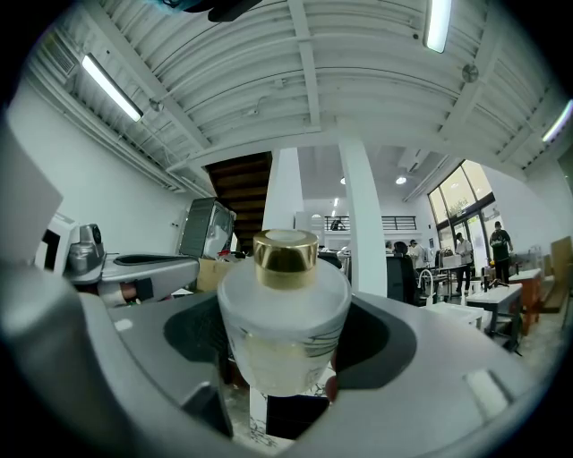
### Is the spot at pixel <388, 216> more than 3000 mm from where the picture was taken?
Yes.

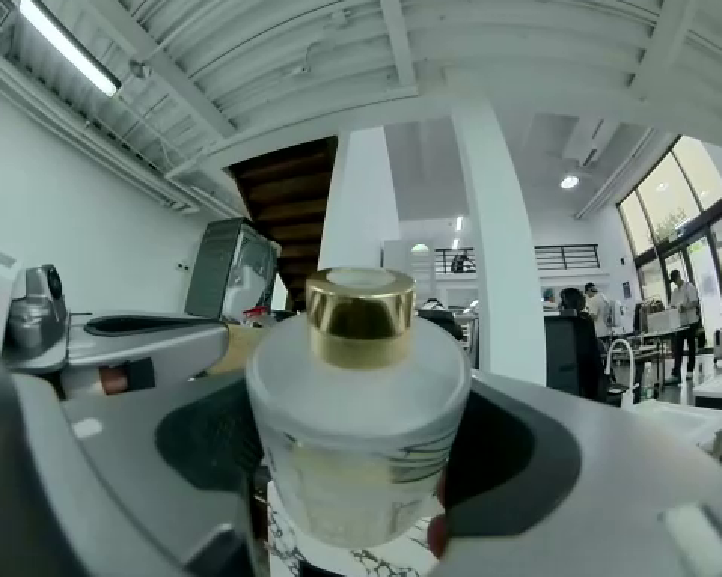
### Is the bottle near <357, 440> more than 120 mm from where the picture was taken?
No.

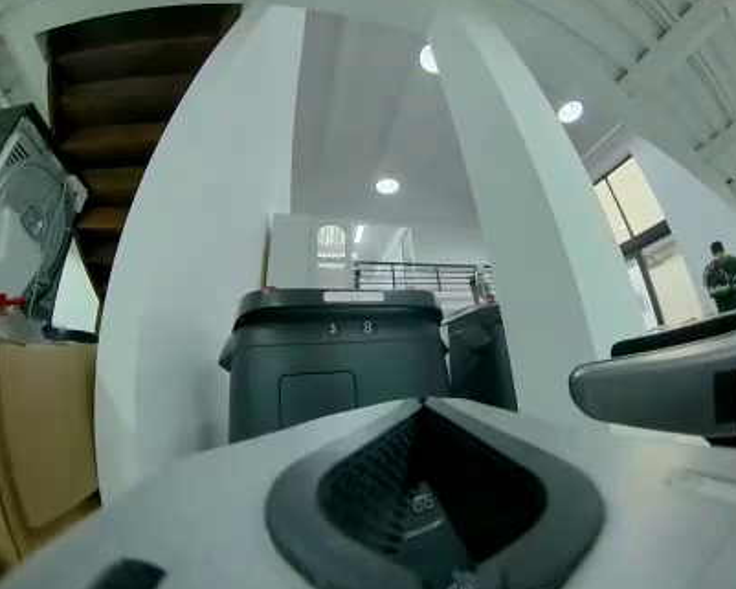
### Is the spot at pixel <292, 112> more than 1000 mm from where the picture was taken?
Yes.

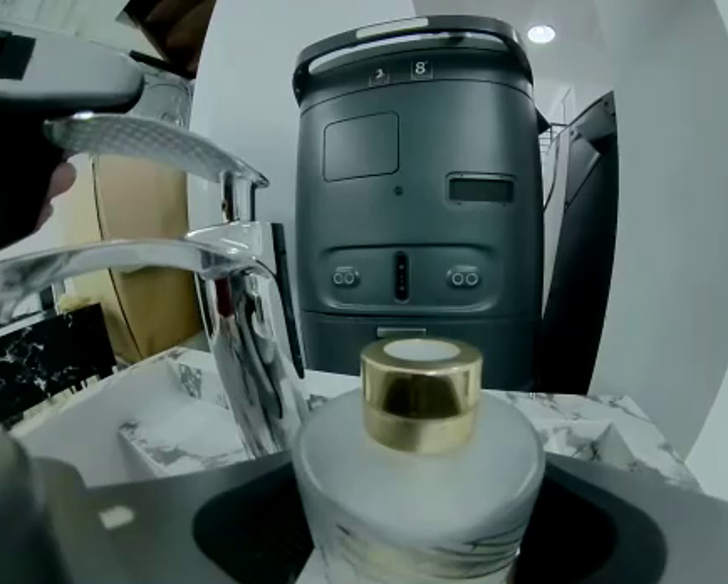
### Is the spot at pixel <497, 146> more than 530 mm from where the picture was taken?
No.

